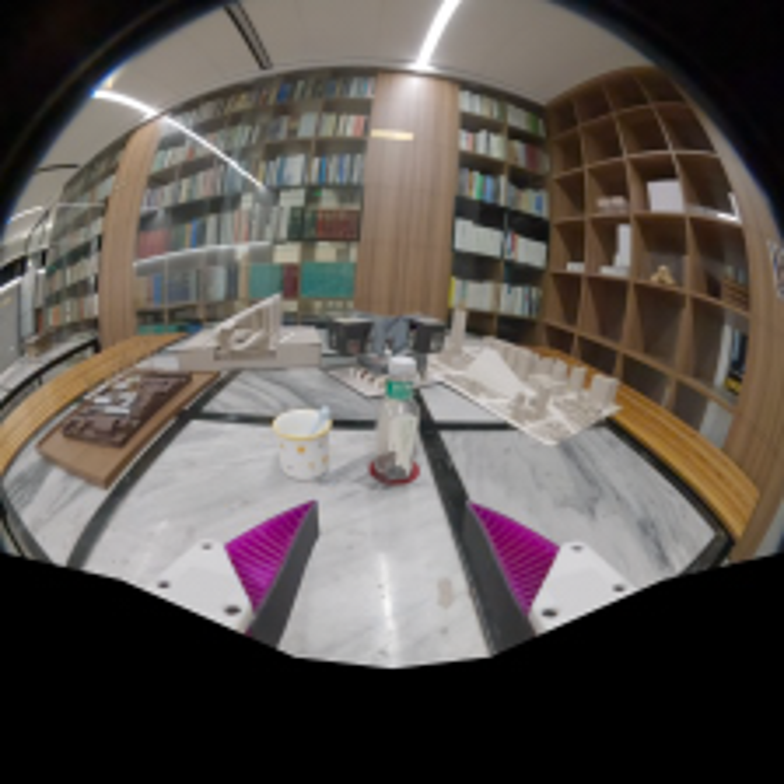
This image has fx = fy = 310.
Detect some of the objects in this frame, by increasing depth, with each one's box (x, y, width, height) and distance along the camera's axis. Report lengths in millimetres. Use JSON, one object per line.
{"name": "clear plastic bottle", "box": [374, 357, 46, 126], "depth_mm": 458}
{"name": "white cup", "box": [273, 410, 59, 70], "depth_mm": 463}
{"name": "white architectural model", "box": [430, 336, 190, 108], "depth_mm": 767}
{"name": "white architectural model", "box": [172, 294, 150, 77], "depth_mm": 993}

